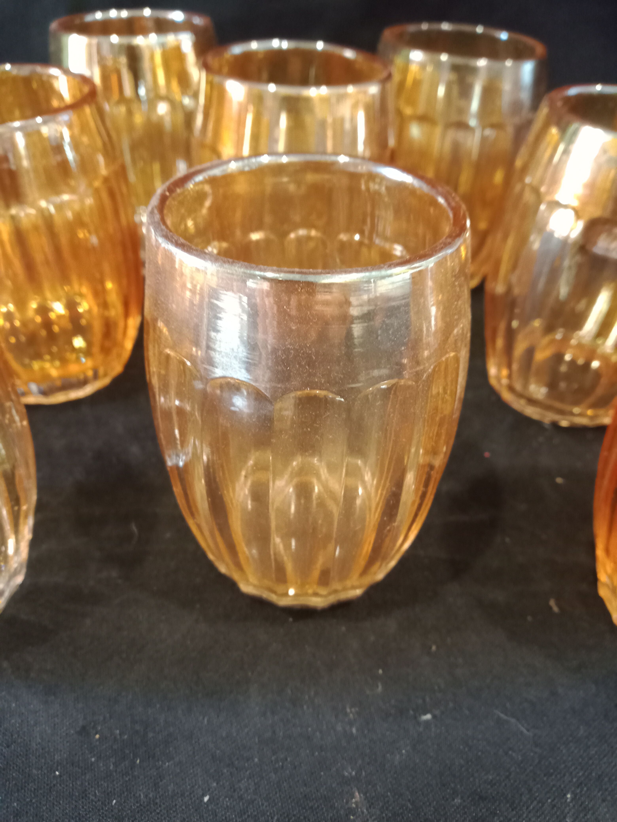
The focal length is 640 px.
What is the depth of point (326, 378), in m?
0.12
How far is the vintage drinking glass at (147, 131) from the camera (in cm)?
29.6
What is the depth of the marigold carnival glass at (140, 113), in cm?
29.6
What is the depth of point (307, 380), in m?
0.12
